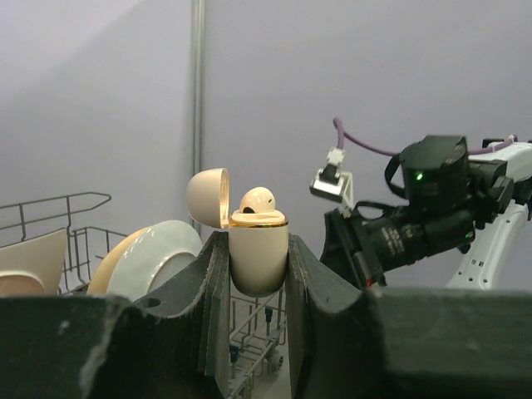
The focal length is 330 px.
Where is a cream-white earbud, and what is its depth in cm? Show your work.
Position in the image: (259, 199)
Opposite edges: (242, 200), (274, 200)
Span in the image = 274 − 242 = 32 px
True span ≈ 1.2 cm
Depth = focal length × true span / span in the image = 330 × 1.2 / 32 = 12.4 cm
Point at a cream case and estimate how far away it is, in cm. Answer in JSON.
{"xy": [258, 226], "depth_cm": 11.2}
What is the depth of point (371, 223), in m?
0.354
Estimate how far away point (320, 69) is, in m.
0.832
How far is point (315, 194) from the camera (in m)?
0.398
